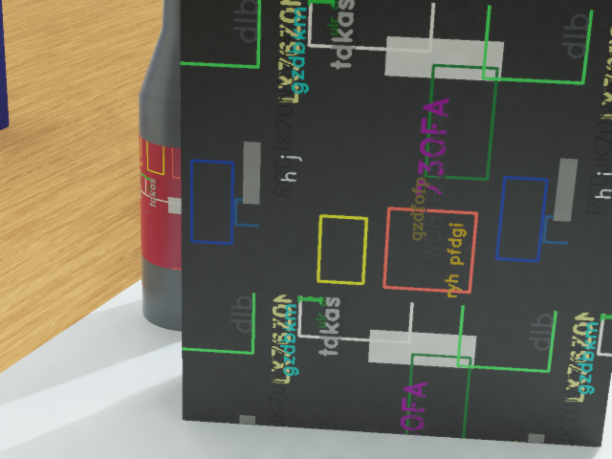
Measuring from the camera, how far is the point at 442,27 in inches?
22.31

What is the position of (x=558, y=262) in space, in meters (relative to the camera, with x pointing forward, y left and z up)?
(0.606, -0.122, -0.016)

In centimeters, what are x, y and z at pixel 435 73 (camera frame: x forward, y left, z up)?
(57.5, -5.9, 7.2)

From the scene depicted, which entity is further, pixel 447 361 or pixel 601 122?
pixel 447 361

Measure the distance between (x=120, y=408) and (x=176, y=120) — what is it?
0.530 feet

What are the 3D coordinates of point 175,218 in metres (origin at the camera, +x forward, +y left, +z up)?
(0.722, 0.075, 0.006)

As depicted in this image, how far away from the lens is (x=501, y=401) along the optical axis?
0.636 metres

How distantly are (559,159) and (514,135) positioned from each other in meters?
0.024

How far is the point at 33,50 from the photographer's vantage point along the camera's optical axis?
13.719ft

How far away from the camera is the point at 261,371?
639 mm

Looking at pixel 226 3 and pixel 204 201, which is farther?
pixel 204 201

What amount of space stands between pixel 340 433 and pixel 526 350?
105 millimetres

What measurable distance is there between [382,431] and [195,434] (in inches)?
3.78

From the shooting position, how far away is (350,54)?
57.4 cm

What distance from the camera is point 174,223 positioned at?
28.46 inches

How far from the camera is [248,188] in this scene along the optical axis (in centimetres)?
60.2

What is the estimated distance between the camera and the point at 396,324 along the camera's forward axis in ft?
2.047

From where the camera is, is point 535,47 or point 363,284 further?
point 363,284

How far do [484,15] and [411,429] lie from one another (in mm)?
217

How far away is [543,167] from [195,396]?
0.212 meters

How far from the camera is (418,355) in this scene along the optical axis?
63.0 cm
